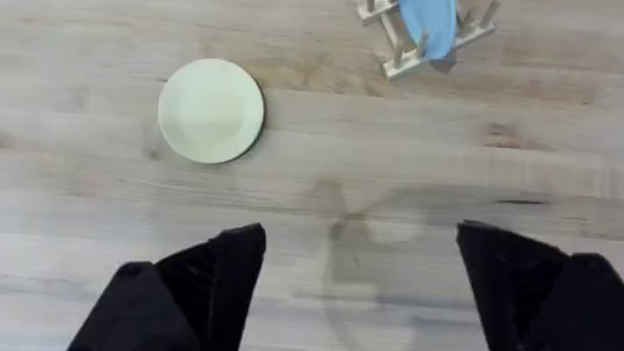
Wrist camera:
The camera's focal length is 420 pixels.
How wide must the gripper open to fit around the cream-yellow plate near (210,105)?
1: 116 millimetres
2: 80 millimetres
1
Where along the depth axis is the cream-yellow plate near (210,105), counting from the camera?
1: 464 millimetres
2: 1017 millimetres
1
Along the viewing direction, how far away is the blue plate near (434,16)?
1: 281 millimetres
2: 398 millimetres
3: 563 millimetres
2
